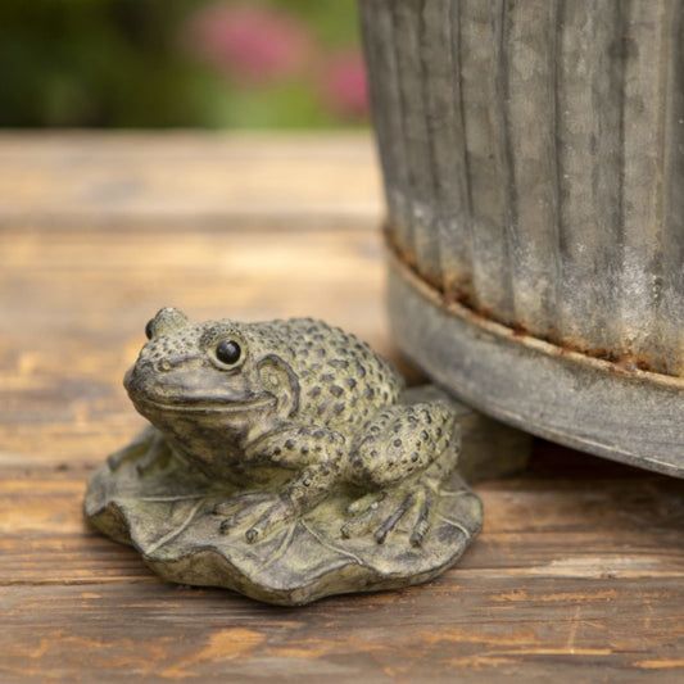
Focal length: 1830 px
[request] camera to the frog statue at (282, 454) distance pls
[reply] 61.3 centimetres
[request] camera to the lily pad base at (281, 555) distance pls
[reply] 60.1 centimetres
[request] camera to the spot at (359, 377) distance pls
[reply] 63.8 centimetres
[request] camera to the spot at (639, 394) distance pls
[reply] 62.1 centimetres
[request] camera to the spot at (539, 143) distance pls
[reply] 61.1 centimetres
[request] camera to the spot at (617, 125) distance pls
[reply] 58.9 centimetres
